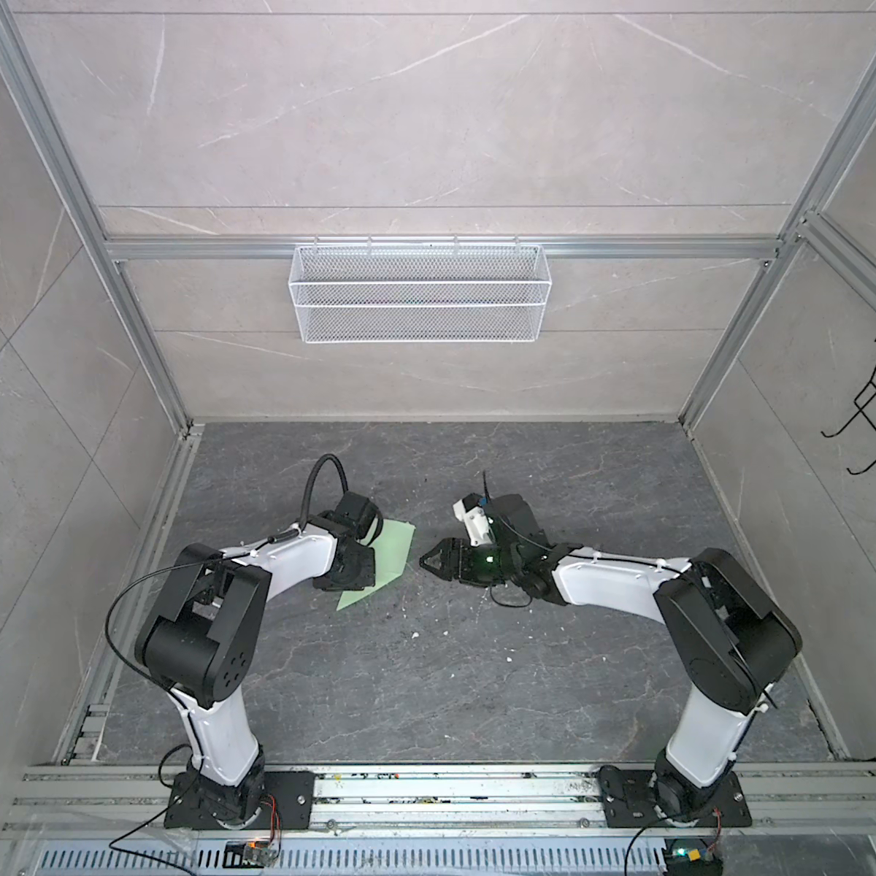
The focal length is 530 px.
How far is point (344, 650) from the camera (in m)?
0.89
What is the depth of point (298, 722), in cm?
82.1
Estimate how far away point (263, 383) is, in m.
1.22
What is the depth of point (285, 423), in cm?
123.5
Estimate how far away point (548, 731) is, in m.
0.81
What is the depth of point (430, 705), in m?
0.84
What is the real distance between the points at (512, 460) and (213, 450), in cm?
66.2
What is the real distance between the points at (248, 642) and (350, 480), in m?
0.62
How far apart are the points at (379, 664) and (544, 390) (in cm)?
70.2
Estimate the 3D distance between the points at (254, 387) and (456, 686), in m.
0.77
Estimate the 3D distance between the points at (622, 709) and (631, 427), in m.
0.65
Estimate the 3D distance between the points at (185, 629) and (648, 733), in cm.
70.2
